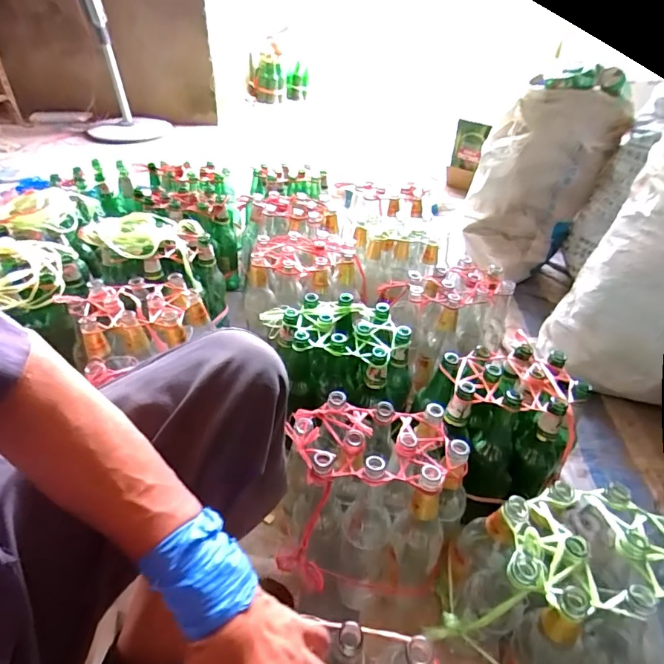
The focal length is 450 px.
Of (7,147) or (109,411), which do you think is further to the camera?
(7,147)

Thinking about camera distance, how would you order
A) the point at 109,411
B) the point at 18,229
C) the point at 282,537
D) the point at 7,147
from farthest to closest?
the point at 7,147
the point at 18,229
the point at 282,537
the point at 109,411

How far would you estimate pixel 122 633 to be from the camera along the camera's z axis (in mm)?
548

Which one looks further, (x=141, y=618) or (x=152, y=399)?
(x=141, y=618)

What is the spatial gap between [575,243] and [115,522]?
4.291ft

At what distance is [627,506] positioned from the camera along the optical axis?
553mm

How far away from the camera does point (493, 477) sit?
740mm

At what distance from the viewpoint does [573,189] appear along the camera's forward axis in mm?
1194

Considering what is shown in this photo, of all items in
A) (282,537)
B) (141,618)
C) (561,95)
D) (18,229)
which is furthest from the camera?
(561,95)

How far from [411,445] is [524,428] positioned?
265 millimetres

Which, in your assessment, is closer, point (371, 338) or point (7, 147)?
point (371, 338)

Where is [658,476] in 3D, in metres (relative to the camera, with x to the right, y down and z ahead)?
(0.623, 0.276, 0.856)

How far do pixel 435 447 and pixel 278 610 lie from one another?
31.0 centimetres

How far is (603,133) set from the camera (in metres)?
1.140

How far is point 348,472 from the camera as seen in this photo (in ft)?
1.900

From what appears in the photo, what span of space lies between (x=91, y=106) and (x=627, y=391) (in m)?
2.589

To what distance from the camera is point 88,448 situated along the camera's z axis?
0.312 meters

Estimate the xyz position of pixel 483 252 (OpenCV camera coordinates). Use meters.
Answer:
(0.449, -0.235, 1.333)

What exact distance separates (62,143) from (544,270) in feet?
7.115

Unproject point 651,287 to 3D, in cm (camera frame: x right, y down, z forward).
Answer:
(61.9, -8.6, 86.9)

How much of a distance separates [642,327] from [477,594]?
638 mm

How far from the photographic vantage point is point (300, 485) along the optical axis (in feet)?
2.091

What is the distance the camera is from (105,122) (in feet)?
7.183
